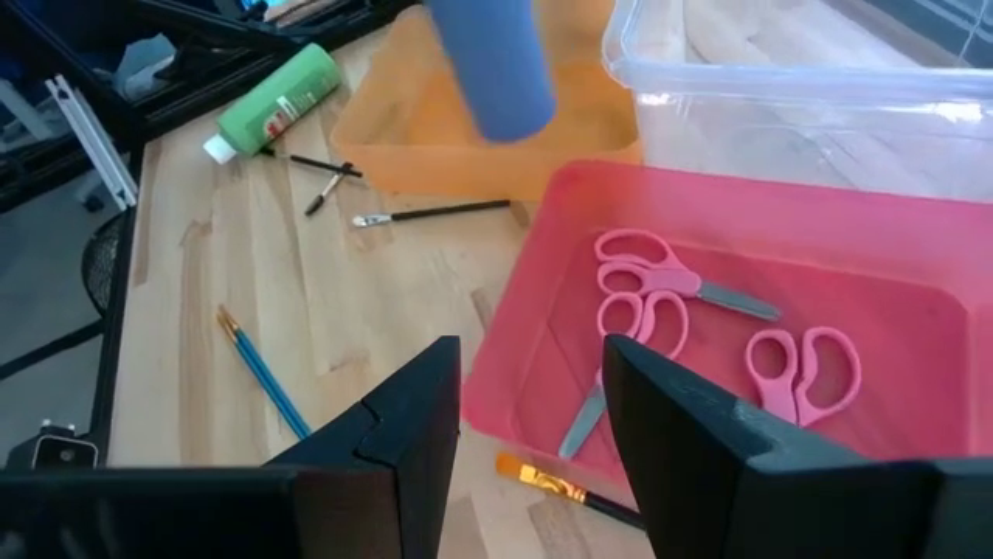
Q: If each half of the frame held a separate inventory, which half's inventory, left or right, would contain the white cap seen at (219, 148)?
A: Left.
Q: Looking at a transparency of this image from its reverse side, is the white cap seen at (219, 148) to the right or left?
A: Right.
